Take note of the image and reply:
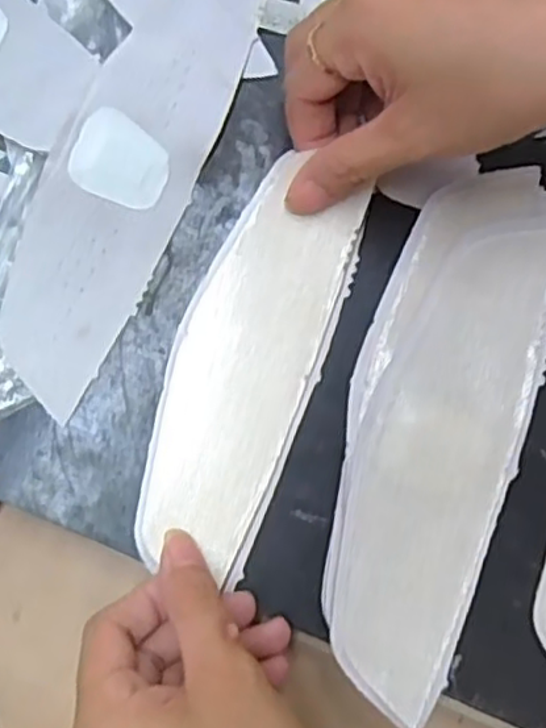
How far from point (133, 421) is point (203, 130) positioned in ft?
0.40

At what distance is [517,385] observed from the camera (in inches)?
11.67

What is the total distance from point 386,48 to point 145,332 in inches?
5.41

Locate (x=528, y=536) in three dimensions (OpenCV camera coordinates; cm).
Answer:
(9.8, 6.7, 30.3)

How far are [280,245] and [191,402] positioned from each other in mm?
71

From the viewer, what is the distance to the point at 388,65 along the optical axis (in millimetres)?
250

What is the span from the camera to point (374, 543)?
0.29m

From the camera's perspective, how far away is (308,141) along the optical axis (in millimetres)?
293

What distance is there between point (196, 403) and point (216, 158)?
10.5 cm

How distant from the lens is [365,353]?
30.1 centimetres

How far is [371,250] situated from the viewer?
0.32 meters

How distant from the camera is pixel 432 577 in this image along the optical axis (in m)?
0.29

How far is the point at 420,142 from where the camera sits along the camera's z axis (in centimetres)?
26.1

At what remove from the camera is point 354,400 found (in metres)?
0.30

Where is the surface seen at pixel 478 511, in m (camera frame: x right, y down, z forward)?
(0.076, 0.055, 0.290)

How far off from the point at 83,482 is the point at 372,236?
15.5cm

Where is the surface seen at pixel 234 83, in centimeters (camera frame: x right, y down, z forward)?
(-1.7, -11.8, 31.7)

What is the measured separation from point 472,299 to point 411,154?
6.5 cm
